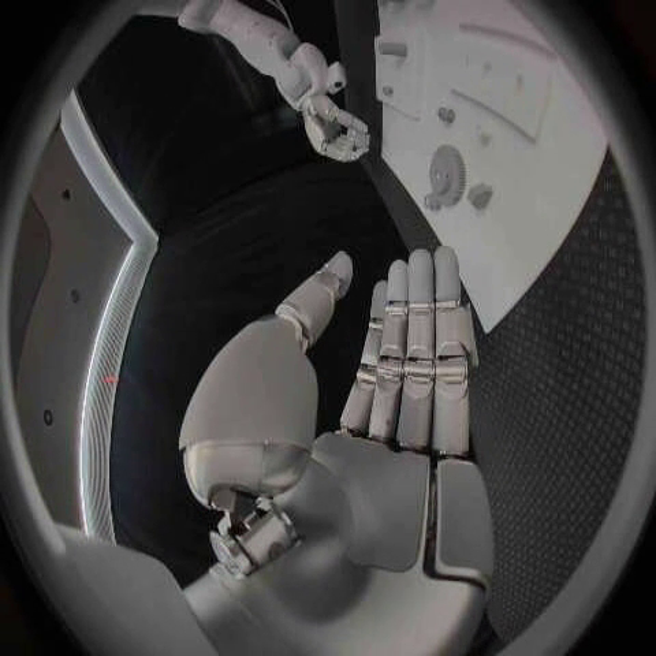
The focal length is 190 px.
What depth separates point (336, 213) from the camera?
43.90 inches

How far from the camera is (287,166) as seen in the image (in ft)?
4.677

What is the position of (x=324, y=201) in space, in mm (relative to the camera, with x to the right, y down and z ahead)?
(-50, -690, 1186)

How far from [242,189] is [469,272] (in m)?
1.832

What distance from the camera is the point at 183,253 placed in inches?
43.94

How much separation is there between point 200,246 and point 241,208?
404 millimetres

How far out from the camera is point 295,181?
1.366 metres

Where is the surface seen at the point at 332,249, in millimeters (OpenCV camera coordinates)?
(5, -327, 966)

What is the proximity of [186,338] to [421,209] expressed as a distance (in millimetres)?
1061

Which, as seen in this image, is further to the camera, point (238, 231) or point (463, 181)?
point (238, 231)

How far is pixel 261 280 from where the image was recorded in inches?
35.68

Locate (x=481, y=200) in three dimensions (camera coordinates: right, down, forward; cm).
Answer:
(15.2, -10.2, 13.6)

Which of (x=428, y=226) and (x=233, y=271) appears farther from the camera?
(x=233, y=271)

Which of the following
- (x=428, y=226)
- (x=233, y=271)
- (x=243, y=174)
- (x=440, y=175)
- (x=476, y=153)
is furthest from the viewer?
(x=243, y=174)

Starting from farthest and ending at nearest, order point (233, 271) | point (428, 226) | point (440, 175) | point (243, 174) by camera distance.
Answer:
1. point (243, 174)
2. point (233, 271)
3. point (428, 226)
4. point (440, 175)

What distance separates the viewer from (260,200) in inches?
50.66

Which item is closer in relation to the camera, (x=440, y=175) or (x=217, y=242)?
(x=440, y=175)

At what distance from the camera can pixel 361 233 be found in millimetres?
1022

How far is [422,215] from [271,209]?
3.950 ft

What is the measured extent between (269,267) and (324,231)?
1.177ft

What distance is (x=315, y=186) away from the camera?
51.09 inches

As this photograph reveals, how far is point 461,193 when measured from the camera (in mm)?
171

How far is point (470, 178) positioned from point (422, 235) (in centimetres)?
16.8
